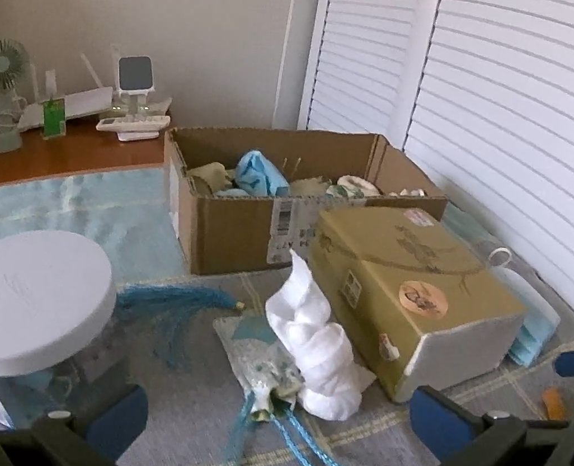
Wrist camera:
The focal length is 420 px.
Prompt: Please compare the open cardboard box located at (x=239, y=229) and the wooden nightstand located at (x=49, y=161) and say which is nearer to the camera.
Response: the open cardboard box

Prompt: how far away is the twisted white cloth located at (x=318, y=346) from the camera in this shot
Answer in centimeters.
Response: approx. 19.9 cm

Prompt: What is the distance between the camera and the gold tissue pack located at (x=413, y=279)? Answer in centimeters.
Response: approx. 23.7 cm

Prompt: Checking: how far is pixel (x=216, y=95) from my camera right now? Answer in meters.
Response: approx. 0.984 m

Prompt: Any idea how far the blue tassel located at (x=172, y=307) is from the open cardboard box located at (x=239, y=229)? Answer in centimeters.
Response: approx. 7.2 cm

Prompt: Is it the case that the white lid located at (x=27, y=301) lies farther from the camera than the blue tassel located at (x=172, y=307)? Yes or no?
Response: no

